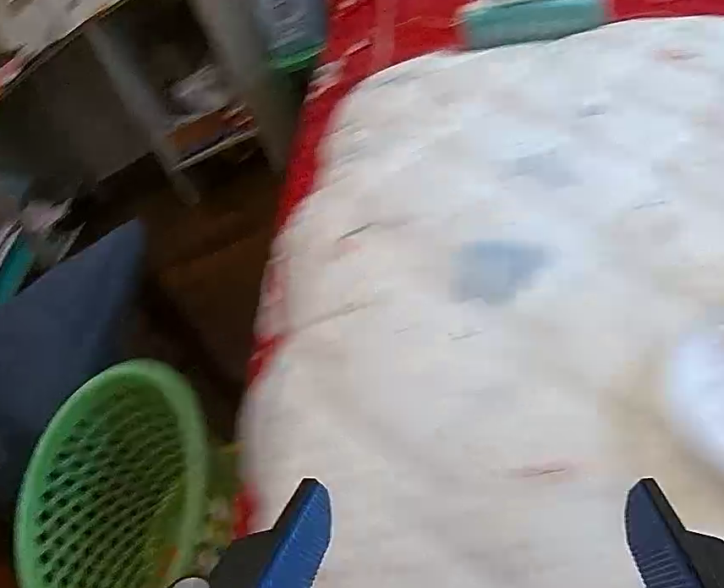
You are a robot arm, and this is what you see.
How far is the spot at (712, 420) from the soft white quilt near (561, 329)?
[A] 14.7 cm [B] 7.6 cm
[B] 7.6 cm
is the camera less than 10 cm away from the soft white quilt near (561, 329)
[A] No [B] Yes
[A] No
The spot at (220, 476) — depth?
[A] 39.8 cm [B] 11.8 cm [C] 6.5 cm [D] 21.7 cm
[A] 39.8 cm
